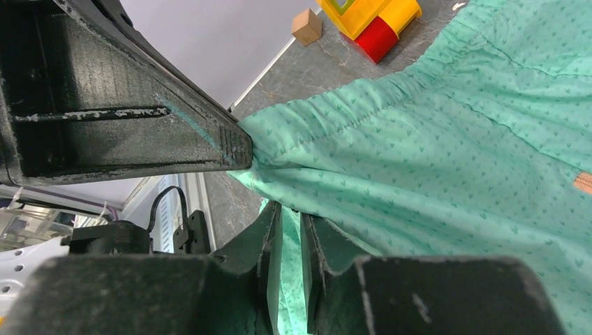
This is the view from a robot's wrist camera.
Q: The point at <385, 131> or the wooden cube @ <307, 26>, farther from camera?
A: wooden cube @ <307, 26>
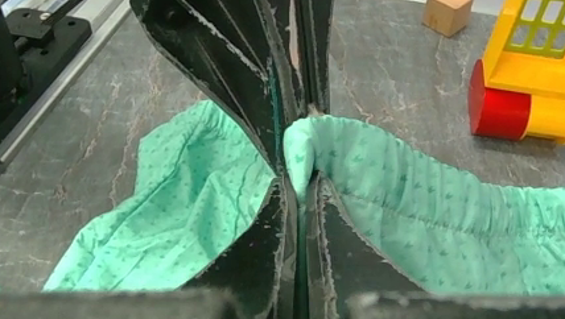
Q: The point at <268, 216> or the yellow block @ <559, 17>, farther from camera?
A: yellow block @ <559, 17>
